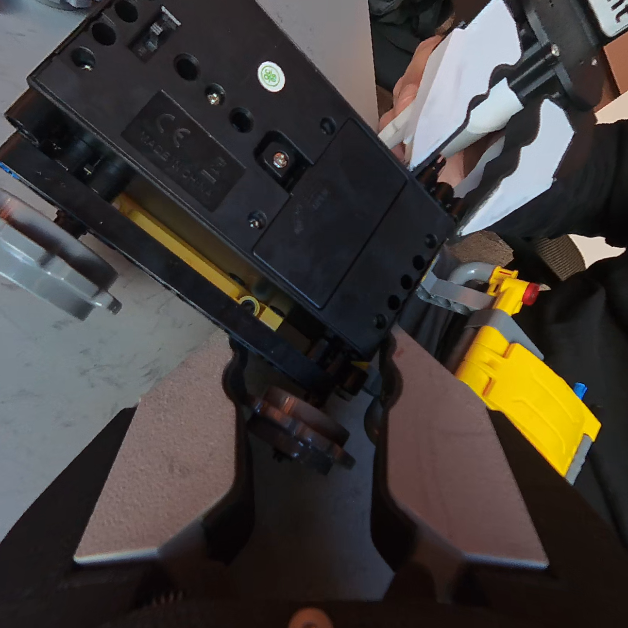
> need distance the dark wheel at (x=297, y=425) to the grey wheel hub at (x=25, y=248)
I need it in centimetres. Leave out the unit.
7.3
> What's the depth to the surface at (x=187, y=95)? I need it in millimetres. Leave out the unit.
102
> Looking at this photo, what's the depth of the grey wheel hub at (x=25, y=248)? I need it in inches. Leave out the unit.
3.3
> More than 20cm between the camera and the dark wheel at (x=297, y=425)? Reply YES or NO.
NO.
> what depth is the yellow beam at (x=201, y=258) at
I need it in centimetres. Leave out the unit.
11.7
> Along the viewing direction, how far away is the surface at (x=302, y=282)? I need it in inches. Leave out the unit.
4.3
